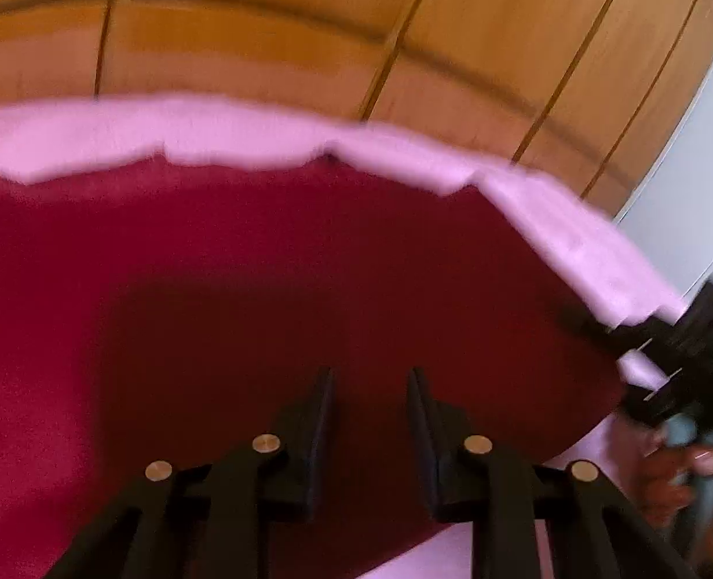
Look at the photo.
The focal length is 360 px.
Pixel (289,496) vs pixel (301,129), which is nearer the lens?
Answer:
Pixel (289,496).
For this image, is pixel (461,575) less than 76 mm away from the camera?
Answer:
No.
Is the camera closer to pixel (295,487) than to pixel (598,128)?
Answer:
Yes.
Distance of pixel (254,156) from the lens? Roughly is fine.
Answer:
~308 mm.
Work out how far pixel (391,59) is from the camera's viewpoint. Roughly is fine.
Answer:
~443 mm.
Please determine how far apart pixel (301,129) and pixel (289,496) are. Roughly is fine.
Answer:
~379 mm.
